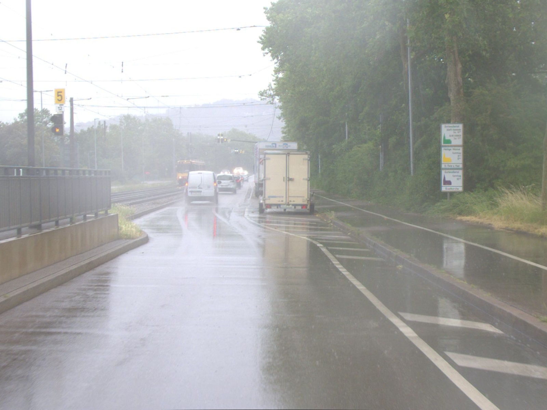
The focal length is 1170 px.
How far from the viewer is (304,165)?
48.0 meters

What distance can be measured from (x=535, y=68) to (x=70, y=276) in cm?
3198

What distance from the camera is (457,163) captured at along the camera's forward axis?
128 ft

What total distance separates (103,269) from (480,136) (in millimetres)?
22678

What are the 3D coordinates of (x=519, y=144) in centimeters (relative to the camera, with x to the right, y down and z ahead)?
(819, -201, 3905)

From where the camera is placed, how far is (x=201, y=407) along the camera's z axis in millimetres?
7694

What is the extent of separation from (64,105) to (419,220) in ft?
48.2

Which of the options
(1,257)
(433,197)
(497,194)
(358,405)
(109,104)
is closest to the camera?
(358,405)

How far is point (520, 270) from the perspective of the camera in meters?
38.7

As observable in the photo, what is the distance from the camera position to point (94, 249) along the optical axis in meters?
21.1

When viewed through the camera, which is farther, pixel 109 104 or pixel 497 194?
pixel 497 194

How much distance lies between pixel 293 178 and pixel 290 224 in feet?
6.19

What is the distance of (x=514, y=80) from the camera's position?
149 feet

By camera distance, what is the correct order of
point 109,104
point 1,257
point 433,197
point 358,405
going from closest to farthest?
point 358,405 < point 1,257 < point 109,104 < point 433,197

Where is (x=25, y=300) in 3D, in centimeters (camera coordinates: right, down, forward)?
(-286, 110, 1348)

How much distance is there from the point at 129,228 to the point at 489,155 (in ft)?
55.8

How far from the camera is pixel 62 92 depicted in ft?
95.0

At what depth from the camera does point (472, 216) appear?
117ft

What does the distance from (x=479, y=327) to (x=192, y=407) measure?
32.1 m

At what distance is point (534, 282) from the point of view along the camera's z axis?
3867 cm

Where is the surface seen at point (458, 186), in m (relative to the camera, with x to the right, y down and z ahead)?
(6.17, -0.62, 39.14)

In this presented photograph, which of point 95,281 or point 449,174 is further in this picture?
point 449,174
